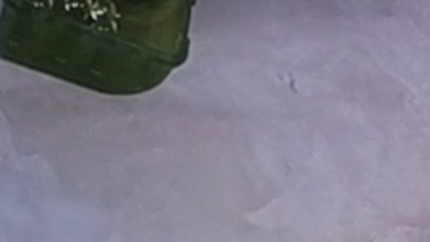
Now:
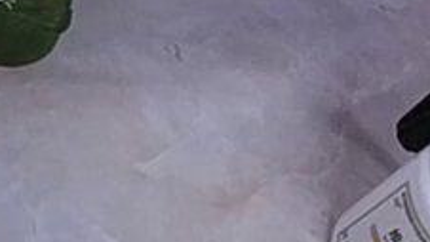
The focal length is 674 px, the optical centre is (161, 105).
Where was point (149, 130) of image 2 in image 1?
[260, 174]
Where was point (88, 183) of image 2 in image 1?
[193, 235]
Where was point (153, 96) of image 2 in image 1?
[265, 133]
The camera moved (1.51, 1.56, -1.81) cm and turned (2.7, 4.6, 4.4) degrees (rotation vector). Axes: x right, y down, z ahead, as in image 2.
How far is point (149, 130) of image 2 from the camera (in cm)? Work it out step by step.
Match in image 1: (260, 174)
Lens distortion: small
Corrected for the turn = (260, 174) rotated by (-2.7, -4.6, -4.4) degrees = (212, 200)
Shift in y = 200 - 130 = 70 px
Pixels from centre = 200 - 105 = 95 px
Depth = (focal length * move down - pixels from centre * move ahead) / shift = (674 * 1.56 - 95 * (-1.81)) / 70 = (1051.44 - (-171.95)) / 70 = 1223.39 / 70 = 17.5 cm
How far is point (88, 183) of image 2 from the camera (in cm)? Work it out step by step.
Match in image 1: (193, 235)
Lens distortion: small
Corrected for the turn = (193, 235) rotated by (-2.7, -4.6, -4.4) degrees = (150, 267)
Shift in y = 267 - 183 = 84 px
Pixels from centre = 267 - 105 = 162 px
Depth = (focal length * move down - pixels from centre * move ahead) / shift = (674 * 1.56 - 162 * (-1.81)) / 84 = (1051.44 - (-293.22)) / 84 = 1344.66 / 84 = 16.0 cm
